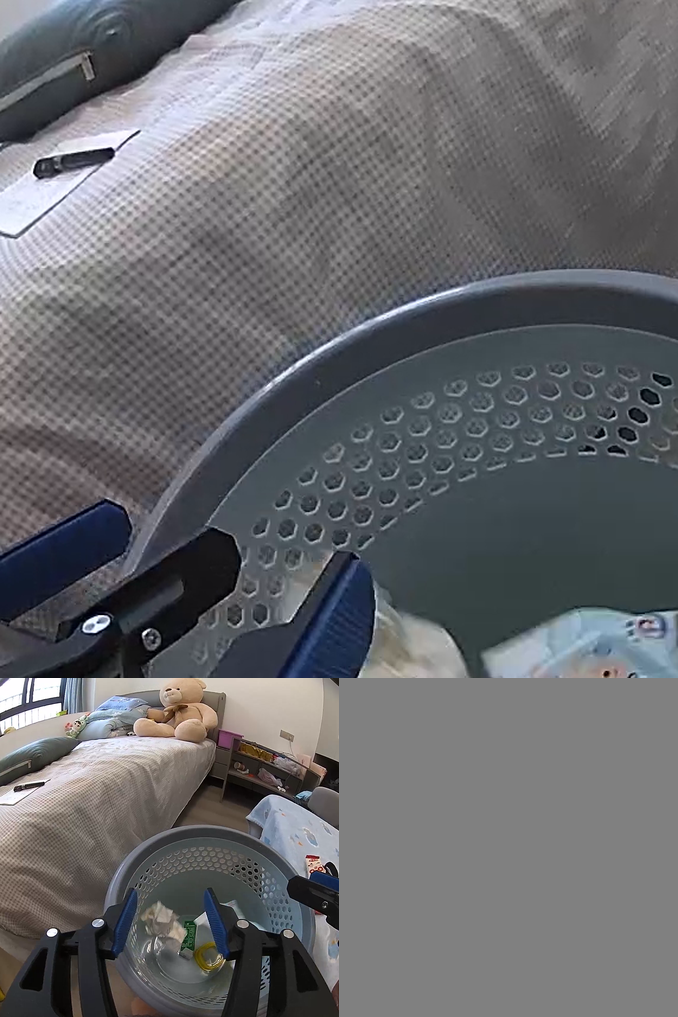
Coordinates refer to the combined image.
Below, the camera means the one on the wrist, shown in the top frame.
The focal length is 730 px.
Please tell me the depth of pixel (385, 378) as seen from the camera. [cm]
29.2 centimetres.
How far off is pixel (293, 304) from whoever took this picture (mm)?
462 millimetres.
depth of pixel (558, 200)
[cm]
56.0 centimetres.
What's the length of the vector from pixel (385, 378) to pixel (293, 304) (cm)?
18.0 centimetres.
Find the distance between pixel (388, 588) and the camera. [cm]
33.0 centimetres.
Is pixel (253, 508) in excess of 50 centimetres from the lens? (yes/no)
No.
